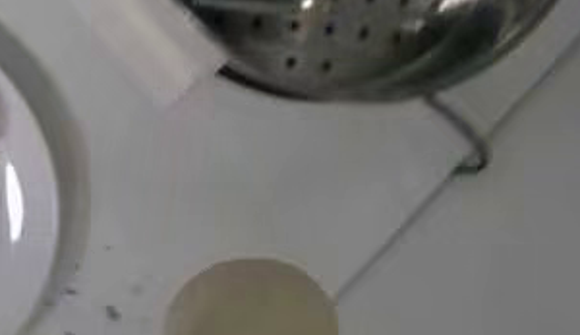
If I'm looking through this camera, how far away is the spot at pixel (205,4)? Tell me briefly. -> The spot at pixel (205,4) sits about 41.0 cm away.
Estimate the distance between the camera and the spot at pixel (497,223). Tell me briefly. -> Its depth is about 66.6 cm.
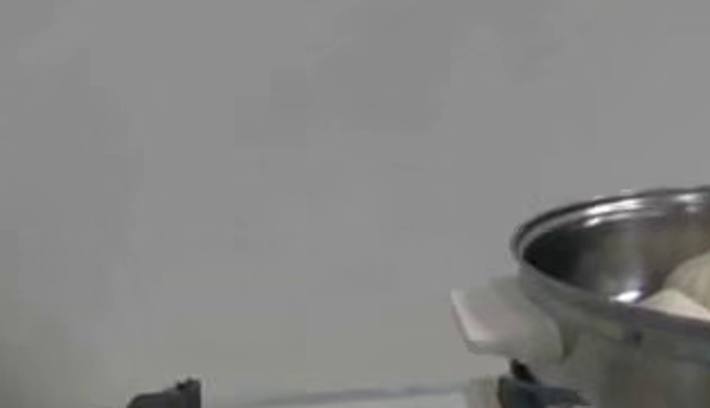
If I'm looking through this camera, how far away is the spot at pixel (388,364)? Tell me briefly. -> The spot at pixel (388,364) sits about 73.8 cm away.
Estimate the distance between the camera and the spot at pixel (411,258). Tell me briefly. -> Its depth is about 71.5 cm.
